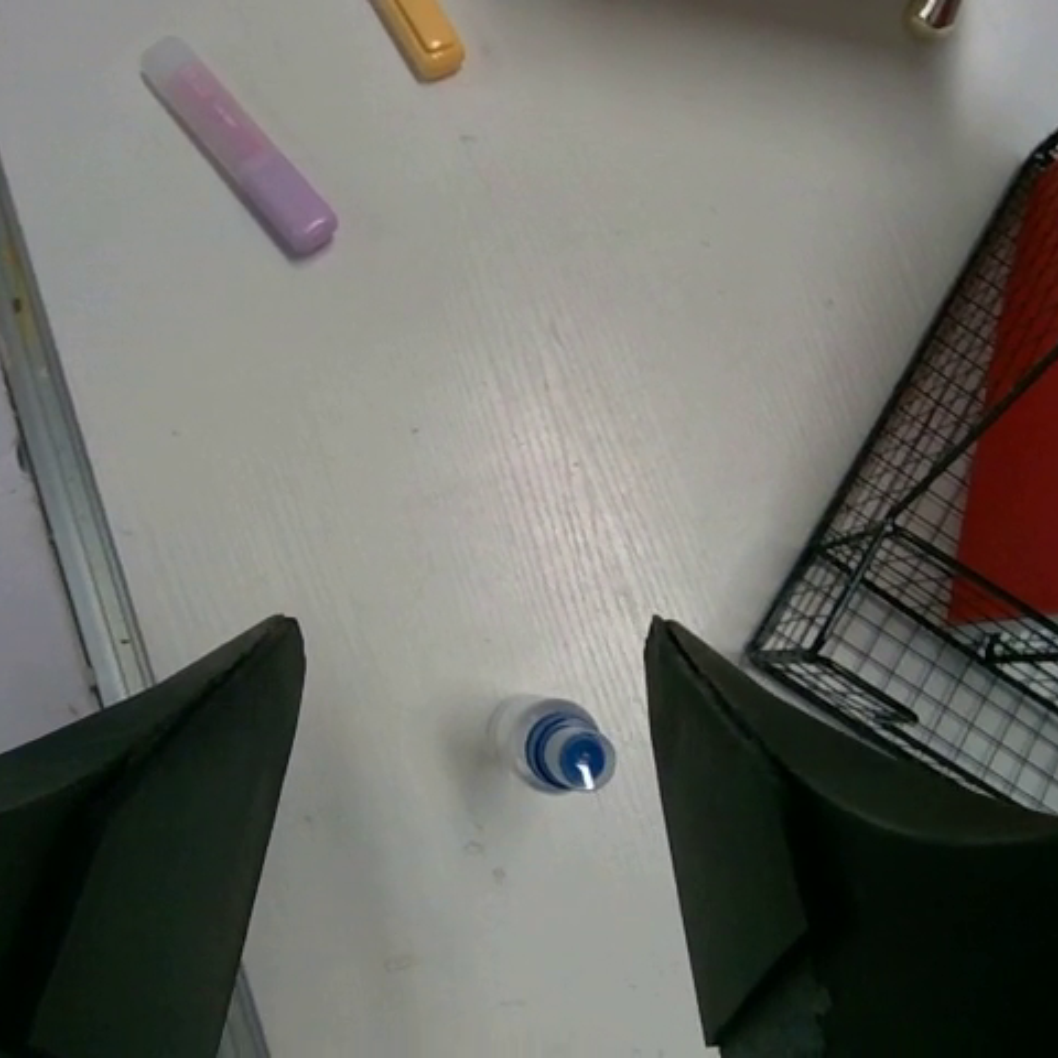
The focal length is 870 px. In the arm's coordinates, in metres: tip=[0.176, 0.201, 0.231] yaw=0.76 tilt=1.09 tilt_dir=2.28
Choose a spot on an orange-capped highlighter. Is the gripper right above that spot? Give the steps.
Orange-capped highlighter: pixel (433, 49)
Where the gripper would land: (434, 684)
Gap right in the image ≈ -0.011 m
Gap up in the image ≈ 0.285 m
Image right, in the arm's axes = (cos(yaw), sin(yaw)) = (cos(0.76), sin(0.76)) = (0.725, 0.689)
Image up, in the arm's axes = (-sin(yaw), cos(yaw)) = (-0.689, 0.725)
Move = gap right × image right + gap up × image up = -0.011 × (0.725, 0.689) + 0.285 × (-0.689, 0.725) = (-0.204, 0.199) m
Goal = tip + move = (0.176, 0.201) + (-0.204, 0.199) = (-0.028, 0.400) m
Distance to move = √((-0.204)² + 0.199²) = 0.285 m
Lined up (within 0.02 m)? 0.285 ≥ 0.02, so no
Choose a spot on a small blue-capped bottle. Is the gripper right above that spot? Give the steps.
Small blue-capped bottle: pixel (549, 739)
Where the gripper would land: (434, 684)
Gap right in the image ≈ 0.030 m
Gap up in the image ≈ -0.019 m
Image right, in the arm's axes = (cos(yaw), sin(yaw)) = (cos(0.76), sin(0.76)) = (0.725, 0.689)
Image up, in the arm's axes = (-sin(yaw), cos(yaw)) = (-0.689, 0.725)
Move = gap right × image right + gap up × image up = 0.030 × (0.725, 0.689) + (-0.019) × (-0.689, 0.725) = (0.035, 0.007) m
Goal = tip + move = (0.176, 0.201) + (0.035, 0.007) = (0.211, 0.208) m
Distance to move = √(0.035² + 0.007²) = 0.036 m
Lined up (within 0.02 m)? 0.036 ≥ 0.02, so no
